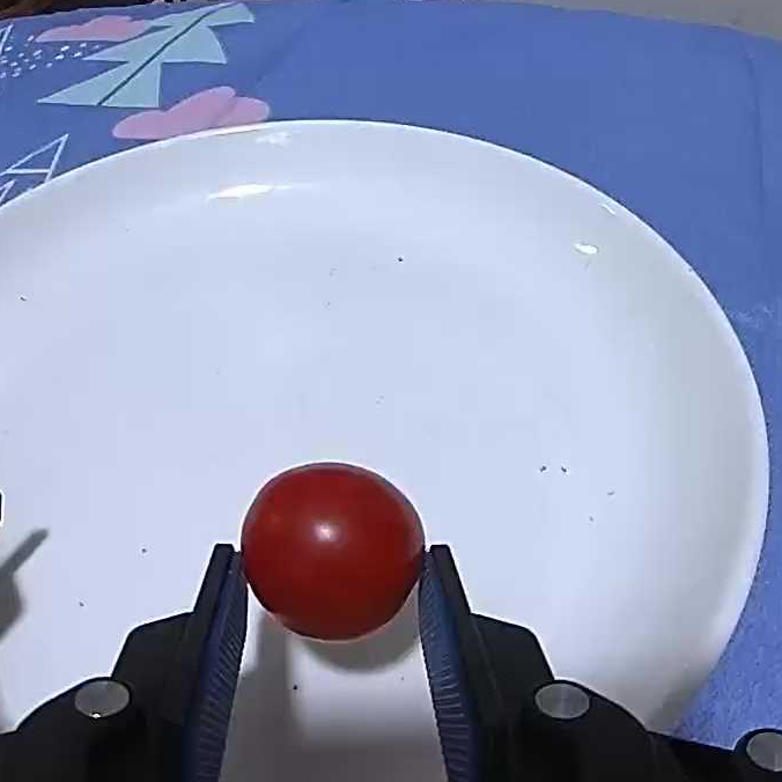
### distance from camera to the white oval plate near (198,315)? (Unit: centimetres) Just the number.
22.8

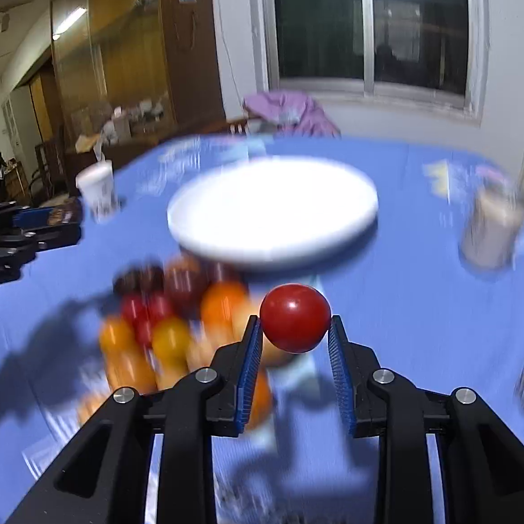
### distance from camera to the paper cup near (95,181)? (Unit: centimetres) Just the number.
34.9

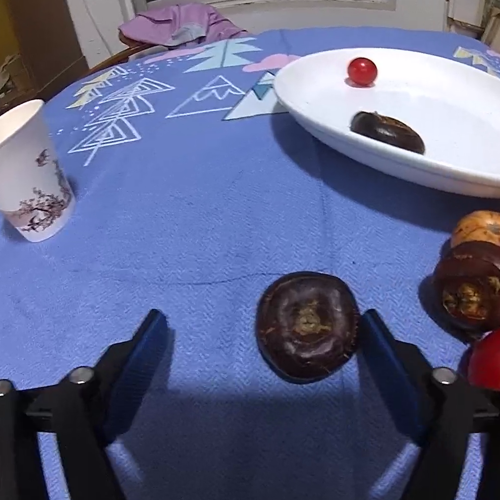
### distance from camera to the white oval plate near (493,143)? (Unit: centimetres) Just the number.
18.6

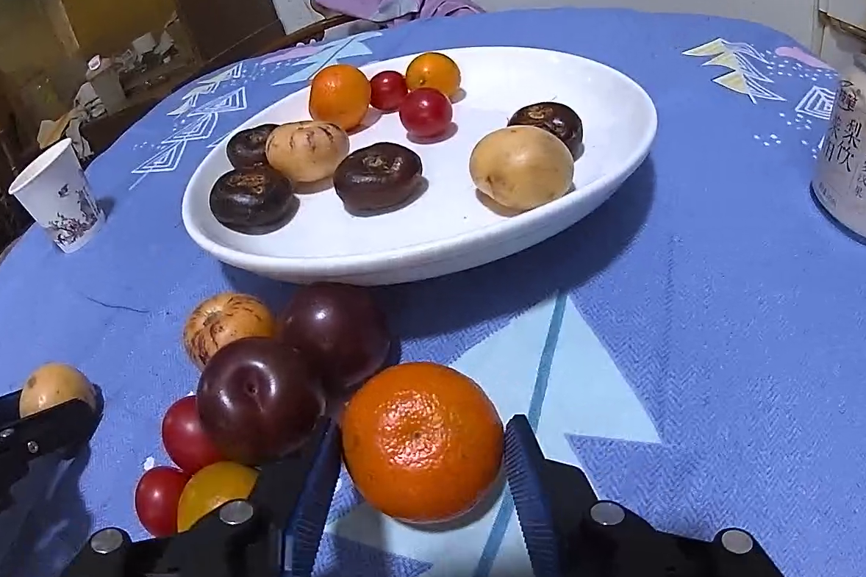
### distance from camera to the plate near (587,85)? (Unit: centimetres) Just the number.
24.1

